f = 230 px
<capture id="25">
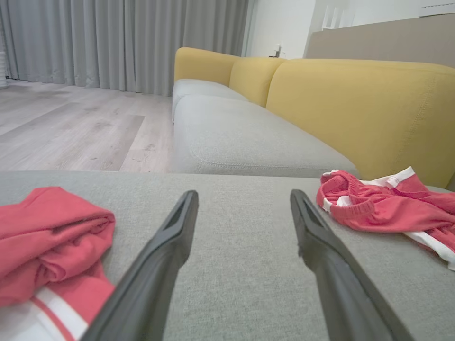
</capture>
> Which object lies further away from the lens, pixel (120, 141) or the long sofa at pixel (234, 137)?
Pixel (120, 141), by depth.
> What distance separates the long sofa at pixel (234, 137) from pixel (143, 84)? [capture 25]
Around 312.4cm, point to point.
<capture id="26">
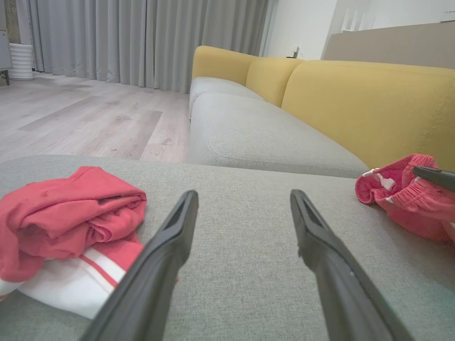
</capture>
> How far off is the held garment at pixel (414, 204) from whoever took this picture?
It's 26.8cm away.
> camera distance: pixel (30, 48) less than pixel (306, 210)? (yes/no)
no
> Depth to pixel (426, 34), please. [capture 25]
Somewhere near 86.5cm.
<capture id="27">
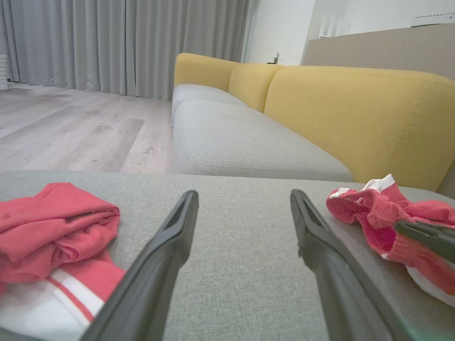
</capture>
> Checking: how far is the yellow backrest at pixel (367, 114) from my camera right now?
The yellow backrest at pixel (367, 114) sits about 76.7cm away.
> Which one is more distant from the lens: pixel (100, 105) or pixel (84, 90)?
Farther: pixel (84, 90)
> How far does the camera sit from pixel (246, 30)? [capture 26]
Its depth is about 332.2cm.
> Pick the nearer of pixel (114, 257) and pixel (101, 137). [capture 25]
Pixel (114, 257) is nearer the lens.
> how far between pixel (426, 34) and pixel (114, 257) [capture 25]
~128.0cm
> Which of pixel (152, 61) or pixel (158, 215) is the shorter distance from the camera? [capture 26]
That's pixel (158, 215).
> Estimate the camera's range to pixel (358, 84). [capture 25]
Around 81.3cm.
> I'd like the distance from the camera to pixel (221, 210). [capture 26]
It's roughly 29.9cm from the lens.
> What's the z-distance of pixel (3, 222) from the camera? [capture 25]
Somewhere near 17.2cm.
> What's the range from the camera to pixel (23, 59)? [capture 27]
Around 296.3cm.
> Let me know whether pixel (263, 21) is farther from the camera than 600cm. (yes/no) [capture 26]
no
